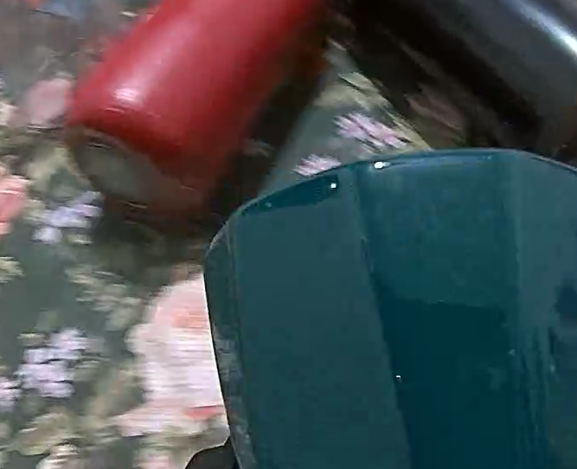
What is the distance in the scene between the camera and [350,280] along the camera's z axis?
0.229 feet

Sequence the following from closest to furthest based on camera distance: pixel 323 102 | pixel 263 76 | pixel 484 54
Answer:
1. pixel 484 54
2. pixel 263 76
3. pixel 323 102

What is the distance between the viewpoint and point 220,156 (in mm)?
169

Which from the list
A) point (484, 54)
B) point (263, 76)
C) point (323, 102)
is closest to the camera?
point (484, 54)

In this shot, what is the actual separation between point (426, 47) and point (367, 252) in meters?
0.136

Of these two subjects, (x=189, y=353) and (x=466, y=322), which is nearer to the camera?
(x=466, y=322)

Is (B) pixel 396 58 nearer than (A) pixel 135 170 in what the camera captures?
No

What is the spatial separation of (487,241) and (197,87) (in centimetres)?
11.7

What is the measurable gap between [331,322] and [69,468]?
0.125 meters

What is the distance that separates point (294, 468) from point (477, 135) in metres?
0.154

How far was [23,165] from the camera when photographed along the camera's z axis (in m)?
0.229

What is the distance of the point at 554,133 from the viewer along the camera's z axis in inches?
5.78

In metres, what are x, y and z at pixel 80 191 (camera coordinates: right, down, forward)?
(-0.088, -0.018, 0.210)

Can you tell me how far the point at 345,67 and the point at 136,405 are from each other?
15.7cm

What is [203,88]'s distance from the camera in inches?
6.26

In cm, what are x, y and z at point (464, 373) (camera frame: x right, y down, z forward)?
(2.2, 1.8, 6.4)

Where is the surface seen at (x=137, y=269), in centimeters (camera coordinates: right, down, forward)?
(-5.4, 1.1, 18.2)

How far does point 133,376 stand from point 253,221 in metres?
0.104

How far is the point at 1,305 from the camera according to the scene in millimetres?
187

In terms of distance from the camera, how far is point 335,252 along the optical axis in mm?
71

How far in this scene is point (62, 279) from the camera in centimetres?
18.7

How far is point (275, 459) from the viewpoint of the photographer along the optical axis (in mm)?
75

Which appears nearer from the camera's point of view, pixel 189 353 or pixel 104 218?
pixel 189 353
